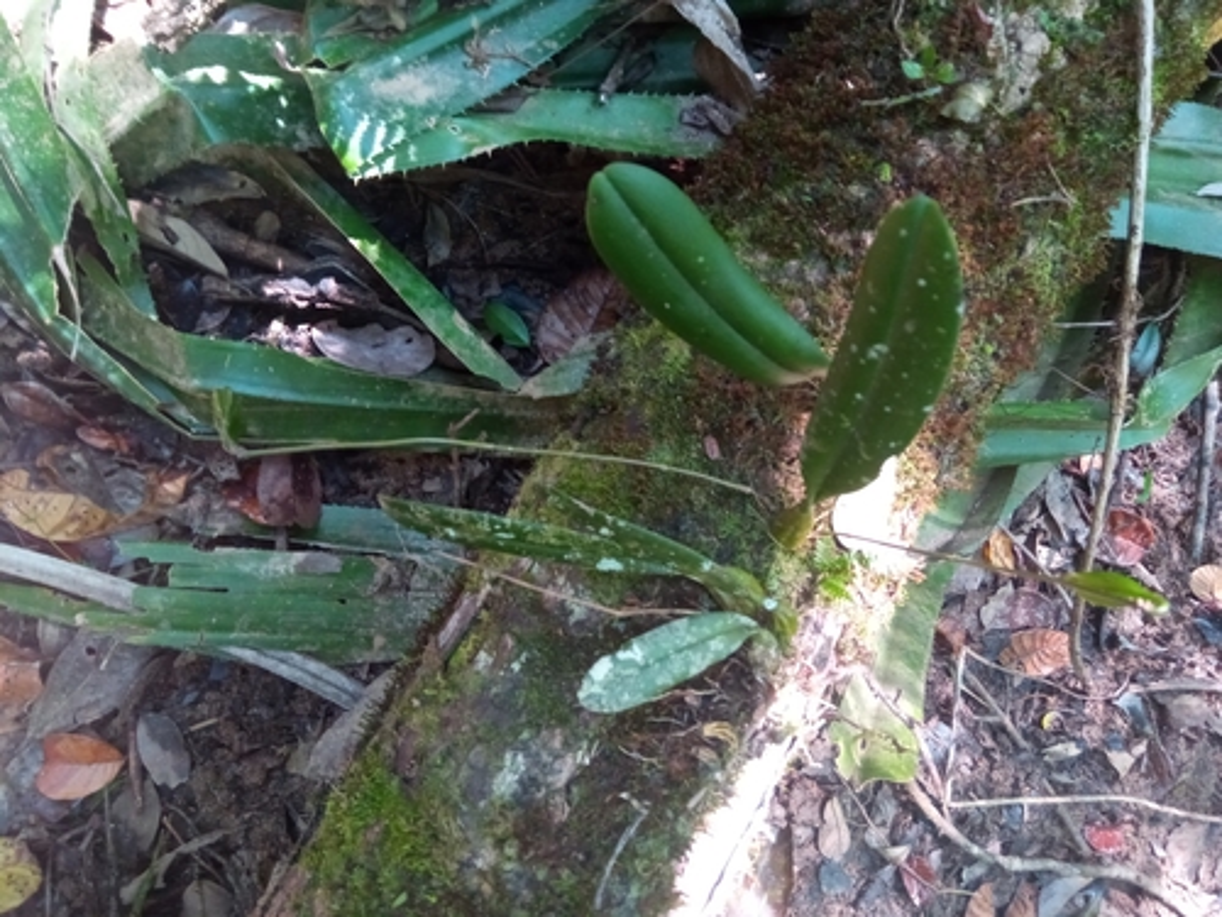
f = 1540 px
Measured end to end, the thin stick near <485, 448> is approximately 306 millimetres.
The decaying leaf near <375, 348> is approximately 29 millimetres in width.
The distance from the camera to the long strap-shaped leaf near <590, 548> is 737 millimetres.
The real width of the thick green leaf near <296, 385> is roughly 49 millimetres.
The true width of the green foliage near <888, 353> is 44 millimetres.
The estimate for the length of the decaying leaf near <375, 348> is 75 millimetres.
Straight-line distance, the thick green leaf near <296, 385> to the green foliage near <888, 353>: 386 millimetres.
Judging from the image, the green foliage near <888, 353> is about 124 millimetres long.
